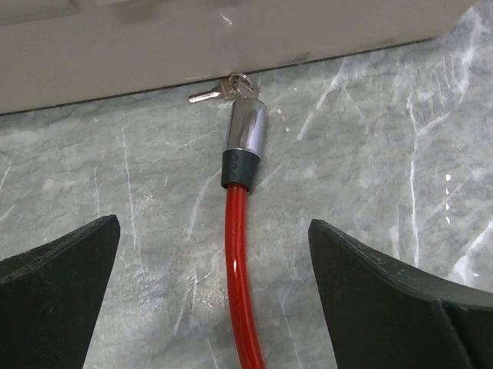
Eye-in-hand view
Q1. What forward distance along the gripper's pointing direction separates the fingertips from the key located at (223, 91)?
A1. The along-axis distance from the fingertips to the key located at (223, 91) works out to 13.0 cm.

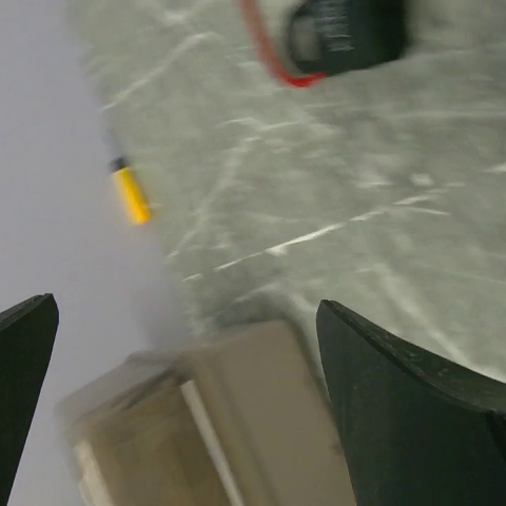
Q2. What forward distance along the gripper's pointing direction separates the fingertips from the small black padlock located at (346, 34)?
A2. The along-axis distance from the fingertips to the small black padlock located at (346, 34) works out to 15.7 cm.

